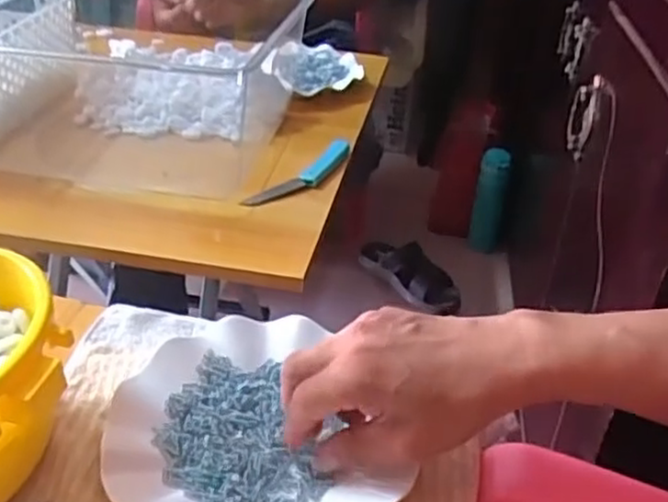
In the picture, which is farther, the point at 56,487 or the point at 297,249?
the point at 297,249

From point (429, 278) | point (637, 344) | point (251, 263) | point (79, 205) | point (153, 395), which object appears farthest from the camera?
point (429, 278)

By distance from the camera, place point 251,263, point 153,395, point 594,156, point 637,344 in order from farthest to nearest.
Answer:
point 594,156
point 251,263
point 153,395
point 637,344

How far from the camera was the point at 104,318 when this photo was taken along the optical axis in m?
0.52

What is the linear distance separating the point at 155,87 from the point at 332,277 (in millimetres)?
642

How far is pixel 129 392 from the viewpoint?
435 millimetres

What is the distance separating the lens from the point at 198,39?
109.8 cm

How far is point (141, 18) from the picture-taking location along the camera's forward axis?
1324 mm

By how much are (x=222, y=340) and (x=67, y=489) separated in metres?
0.14

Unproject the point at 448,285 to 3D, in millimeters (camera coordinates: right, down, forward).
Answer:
(214, 65, 1328)

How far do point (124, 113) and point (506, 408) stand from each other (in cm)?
60.3

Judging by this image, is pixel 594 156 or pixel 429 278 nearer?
pixel 594 156

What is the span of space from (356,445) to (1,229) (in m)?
0.42

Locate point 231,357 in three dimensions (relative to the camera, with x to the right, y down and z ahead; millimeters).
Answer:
(-71, 72, 478)

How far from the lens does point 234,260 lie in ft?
1.98

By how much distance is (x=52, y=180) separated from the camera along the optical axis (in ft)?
2.23

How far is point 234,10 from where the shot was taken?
1.10 m

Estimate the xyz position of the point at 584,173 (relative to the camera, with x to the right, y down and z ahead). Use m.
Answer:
(0.278, -0.086, 0.794)

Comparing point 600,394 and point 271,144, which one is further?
point 271,144

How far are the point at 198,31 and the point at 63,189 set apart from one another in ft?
1.86

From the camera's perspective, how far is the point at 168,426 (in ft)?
1.40

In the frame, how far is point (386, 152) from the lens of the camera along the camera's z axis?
1.84 metres

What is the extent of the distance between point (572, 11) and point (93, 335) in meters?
0.91
